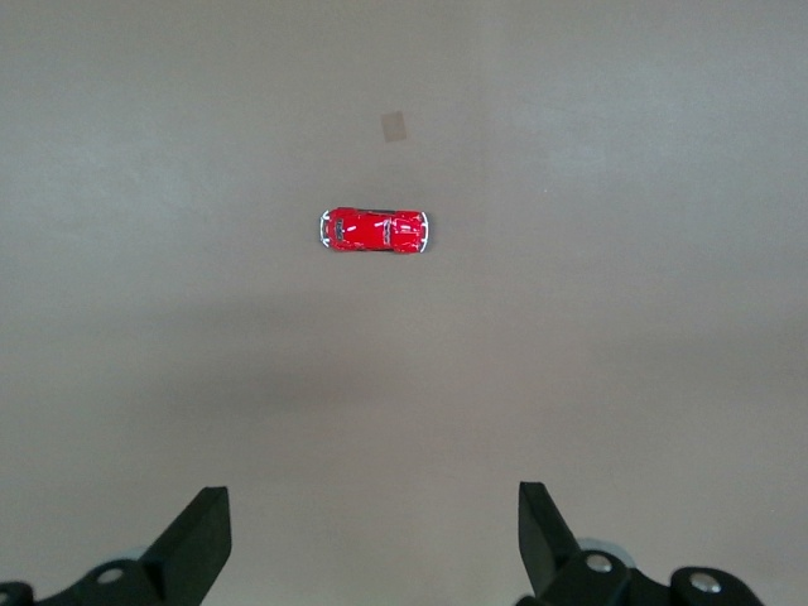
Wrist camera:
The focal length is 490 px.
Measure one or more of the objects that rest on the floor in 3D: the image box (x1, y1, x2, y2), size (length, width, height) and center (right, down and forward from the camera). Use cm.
- red toy car: [321, 207, 428, 254], [11.5, 4.4, 2.7], [-3.2, -7.9, 53.1] cm

